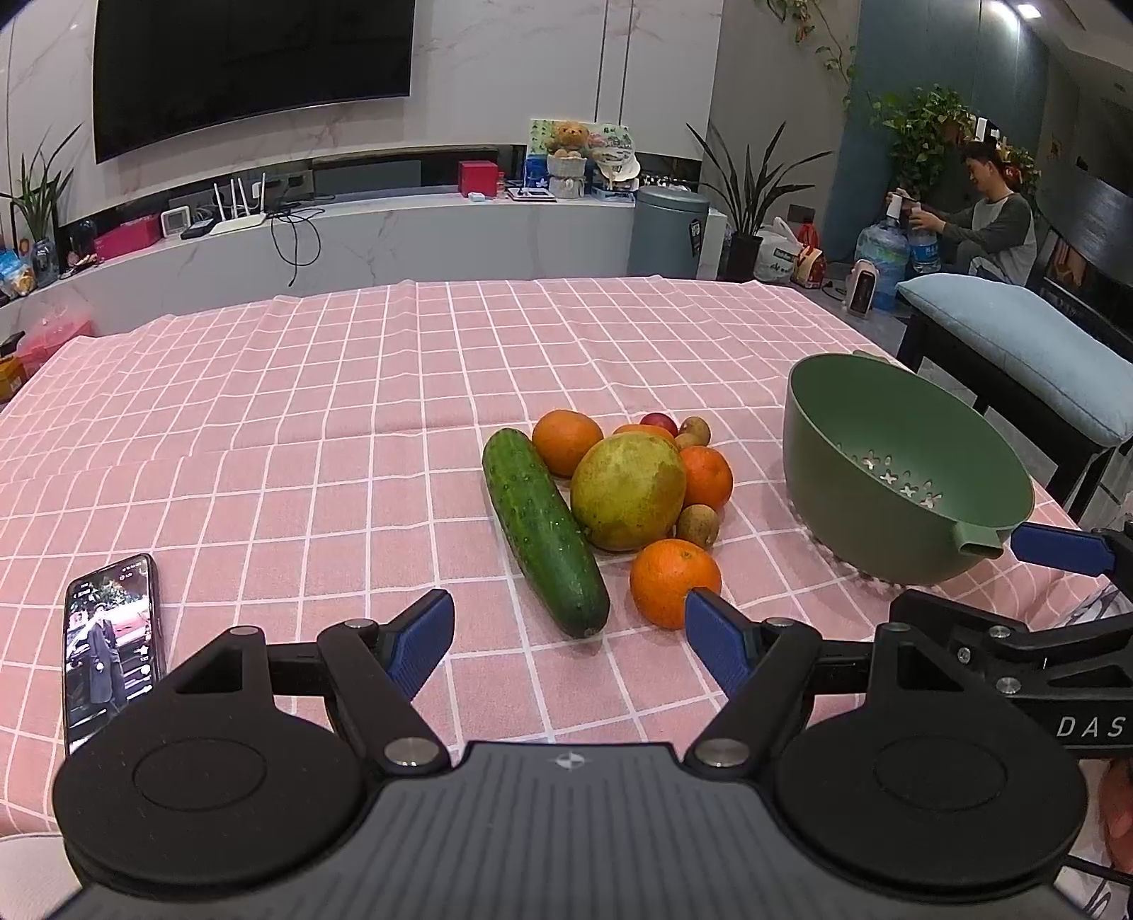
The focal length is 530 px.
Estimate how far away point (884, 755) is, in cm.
5.2
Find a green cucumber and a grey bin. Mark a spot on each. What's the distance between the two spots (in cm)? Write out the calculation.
Green cucumber: pixel (540, 529), depth ≈ 25.4 cm
Grey bin: pixel (666, 238), depth ≈ 152.7 cm
Gap in the image plane ≈ 82.8 cm
Depth gap = 152.7 − 25.4 = 127.3 cm
Distance = √(gap in the image plane² + depth gap²) = √(82.8² + 127.3²) = 151.9 cm
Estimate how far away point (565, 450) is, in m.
0.315
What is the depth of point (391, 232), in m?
1.485
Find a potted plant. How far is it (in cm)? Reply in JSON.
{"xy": [749, 199], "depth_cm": 177.5}
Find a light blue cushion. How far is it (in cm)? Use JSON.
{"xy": [1009, 324], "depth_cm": 51.9}
